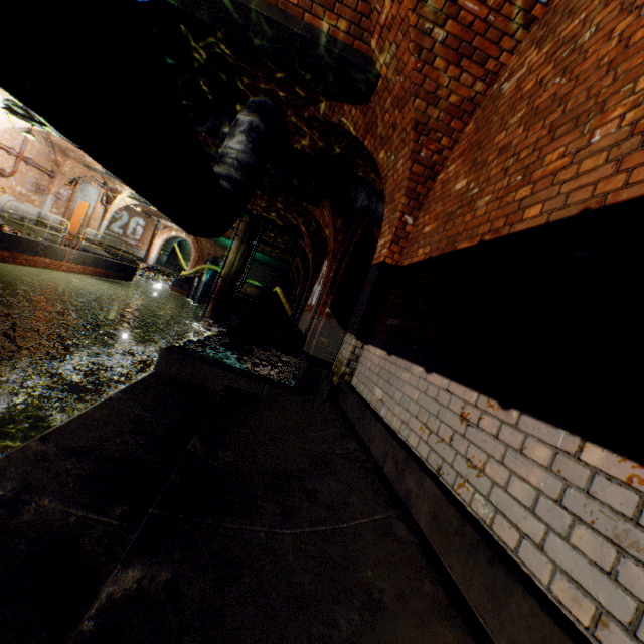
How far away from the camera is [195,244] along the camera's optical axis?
31812mm

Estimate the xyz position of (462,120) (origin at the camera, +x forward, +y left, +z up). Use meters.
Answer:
(3.56, -1.55, 2.23)

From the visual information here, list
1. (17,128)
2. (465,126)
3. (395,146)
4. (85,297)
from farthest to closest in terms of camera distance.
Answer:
1. (85,297)
2. (17,128)
3. (395,146)
4. (465,126)

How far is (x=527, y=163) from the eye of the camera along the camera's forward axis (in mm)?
2225

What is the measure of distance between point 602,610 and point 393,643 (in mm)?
677

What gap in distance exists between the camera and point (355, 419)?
10.6 ft

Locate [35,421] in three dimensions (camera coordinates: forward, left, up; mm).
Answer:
(10875, 9669, -3347)

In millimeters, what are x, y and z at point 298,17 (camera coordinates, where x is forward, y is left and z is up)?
(3678, 270, 3477)

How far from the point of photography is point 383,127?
428cm

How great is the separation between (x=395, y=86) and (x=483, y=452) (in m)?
3.95

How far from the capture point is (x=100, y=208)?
845 inches

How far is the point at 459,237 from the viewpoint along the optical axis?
278 cm

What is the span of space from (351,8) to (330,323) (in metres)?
6.00

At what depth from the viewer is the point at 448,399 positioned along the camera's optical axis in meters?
2.08

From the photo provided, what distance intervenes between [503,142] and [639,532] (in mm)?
2765

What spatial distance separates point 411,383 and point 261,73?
549 cm

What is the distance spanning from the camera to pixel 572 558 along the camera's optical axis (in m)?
1.11

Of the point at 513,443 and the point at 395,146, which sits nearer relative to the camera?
the point at 513,443

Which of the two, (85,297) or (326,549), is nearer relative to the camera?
(326,549)

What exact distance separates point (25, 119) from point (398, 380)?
17.1 m

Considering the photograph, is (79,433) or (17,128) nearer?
(79,433)

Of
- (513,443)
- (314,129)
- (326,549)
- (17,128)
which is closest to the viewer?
(513,443)

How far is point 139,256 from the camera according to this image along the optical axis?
31250mm
